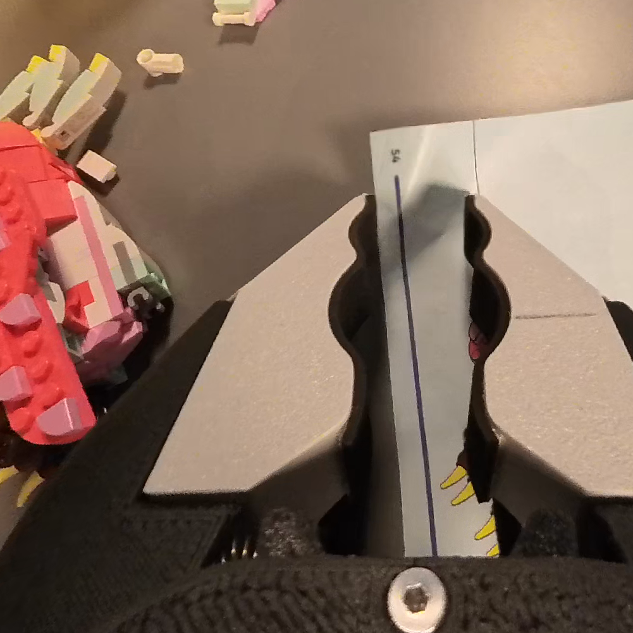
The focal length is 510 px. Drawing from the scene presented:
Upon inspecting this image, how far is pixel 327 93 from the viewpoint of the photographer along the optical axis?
18.1 centimetres

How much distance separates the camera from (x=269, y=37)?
0.647 feet

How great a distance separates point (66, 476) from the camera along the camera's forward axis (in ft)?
0.255

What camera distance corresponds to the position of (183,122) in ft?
0.666

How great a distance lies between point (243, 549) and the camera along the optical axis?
7.2 centimetres

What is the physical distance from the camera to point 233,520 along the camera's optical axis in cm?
6.9

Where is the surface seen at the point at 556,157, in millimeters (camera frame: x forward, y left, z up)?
(141, -75, 50)

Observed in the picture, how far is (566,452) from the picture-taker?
0.216 feet

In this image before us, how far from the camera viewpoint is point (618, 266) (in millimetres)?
128

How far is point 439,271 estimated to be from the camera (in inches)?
5.82
